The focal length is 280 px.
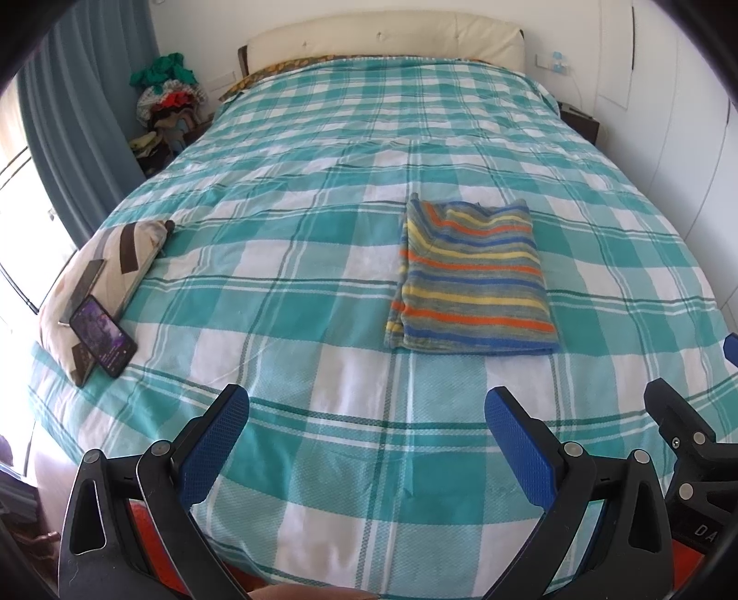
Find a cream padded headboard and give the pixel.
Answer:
[382,34]

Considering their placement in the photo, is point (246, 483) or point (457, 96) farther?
point (457, 96)

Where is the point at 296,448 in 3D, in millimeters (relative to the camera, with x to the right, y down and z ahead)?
(-64, 133, 234)

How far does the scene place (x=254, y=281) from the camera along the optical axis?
0.370 meters

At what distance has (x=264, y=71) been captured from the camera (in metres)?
1.138

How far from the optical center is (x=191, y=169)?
77.0 centimetres

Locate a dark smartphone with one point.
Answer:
[104, 335]

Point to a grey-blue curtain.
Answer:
(78, 120)

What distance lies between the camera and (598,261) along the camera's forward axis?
13.10 inches

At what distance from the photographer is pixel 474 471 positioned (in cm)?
20.4

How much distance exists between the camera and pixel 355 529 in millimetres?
183

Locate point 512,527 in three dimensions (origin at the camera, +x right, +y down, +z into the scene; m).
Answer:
(0.127, 0.191, 0.163)

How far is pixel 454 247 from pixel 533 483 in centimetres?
31.5

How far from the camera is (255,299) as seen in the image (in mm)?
350

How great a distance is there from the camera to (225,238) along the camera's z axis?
0.445 m

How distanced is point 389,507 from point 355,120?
1.025 m

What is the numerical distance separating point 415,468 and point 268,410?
6.00 inches

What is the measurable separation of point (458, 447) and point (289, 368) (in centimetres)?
18.5

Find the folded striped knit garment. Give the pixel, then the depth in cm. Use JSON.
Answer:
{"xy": [472, 281], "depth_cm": 30.5}

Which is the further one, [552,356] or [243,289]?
[243,289]

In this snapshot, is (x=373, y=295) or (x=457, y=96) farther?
(x=457, y=96)
